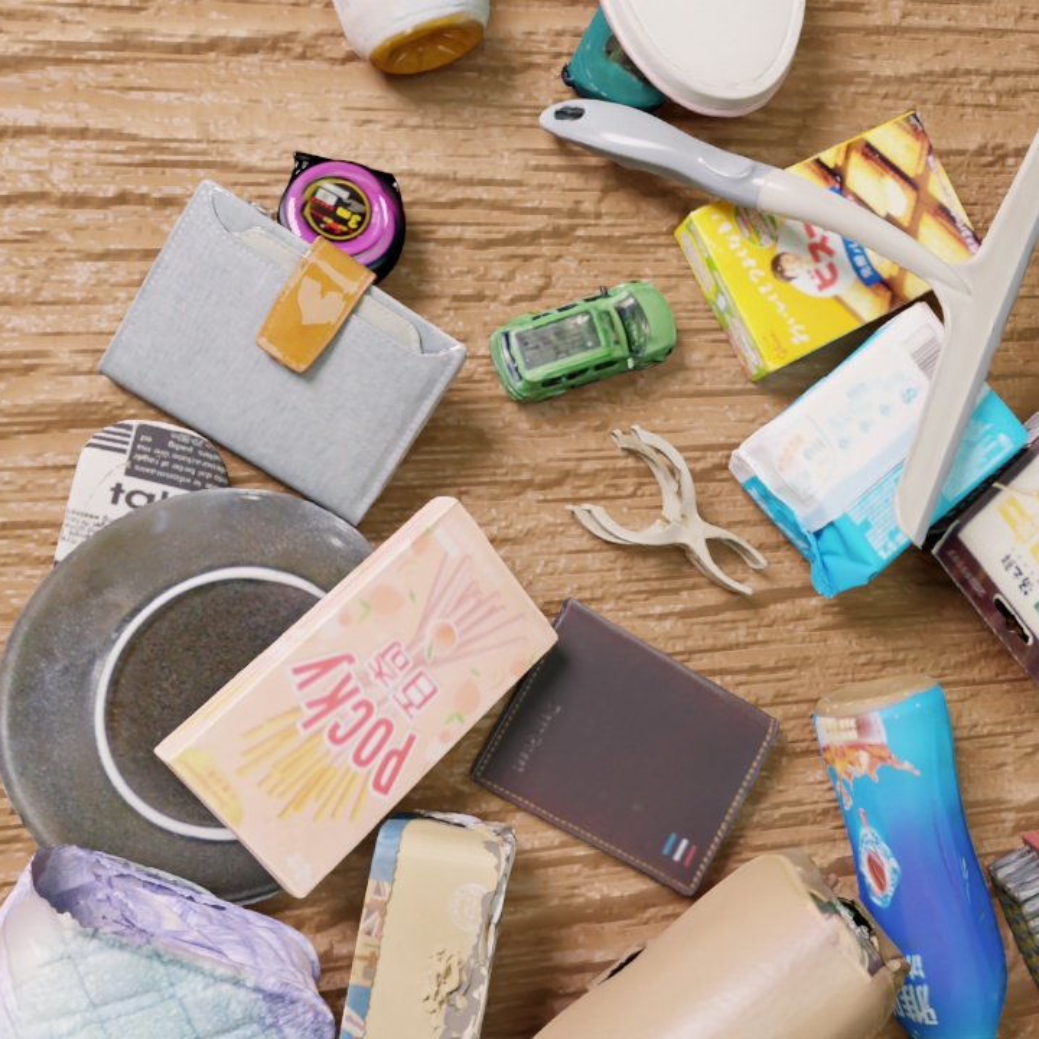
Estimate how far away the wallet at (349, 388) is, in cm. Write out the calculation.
Endpoints: (147, 274), (417, 437)
Real size ≈ 13.6 cm
Size in the image = √((417 − 147)² + (437 − 274)²) = 315 px
Focal length ≈ 1320 px
Depth = focal length × real size / size in the image = 1320 × 13.6 / 315 = 57.0 cm
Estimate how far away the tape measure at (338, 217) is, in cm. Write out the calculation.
Endpoints: (280, 198), (405, 238)
Real size ≈ 5.9 cm
Size in the image = √((405 − 280)² + (238 − 198)²) = 131 px
Depth = focal length × real size / size in the image = 1320 × 5.9 / 131 = 59.5 cm
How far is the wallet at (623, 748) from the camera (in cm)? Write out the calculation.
Endpoints: (514, 690), (738, 814)
Real size ≈ 12.1 cm
Size in the image = √((738 − 514)² + (814 − 690)²) = 256 px
Depth = focal length × real size / size in the image = 1320 × 12.1 / 256 = 62.4 cm
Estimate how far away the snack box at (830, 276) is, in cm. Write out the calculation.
Endpoints: (706, 300), (950, 178)
Real size ≈ 13.8 cm
Size in the image = √((950 − 706)² + (300 − 178)²) = 273 px
Depth = focal length × real size / size in the image = 1320 × 13.8 / 273 = 66.7 cm
